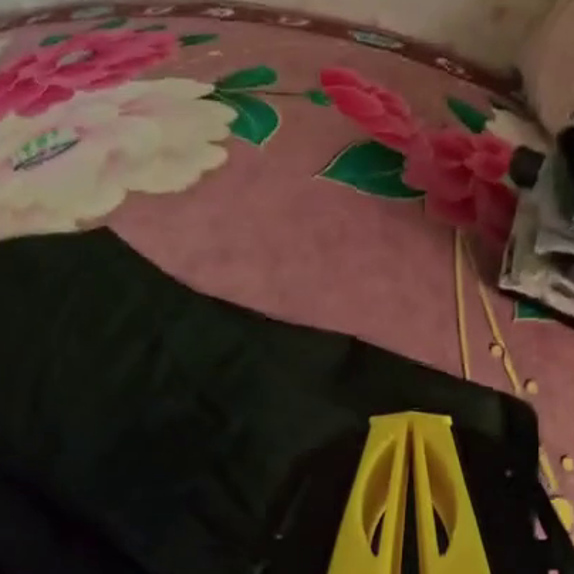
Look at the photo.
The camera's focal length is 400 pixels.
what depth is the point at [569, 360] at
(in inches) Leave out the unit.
17.8
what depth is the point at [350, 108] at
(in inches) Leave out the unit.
35.6
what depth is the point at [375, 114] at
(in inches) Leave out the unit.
35.8
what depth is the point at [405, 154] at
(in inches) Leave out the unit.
30.9
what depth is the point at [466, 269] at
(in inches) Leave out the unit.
21.9
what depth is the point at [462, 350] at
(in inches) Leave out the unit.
17.3
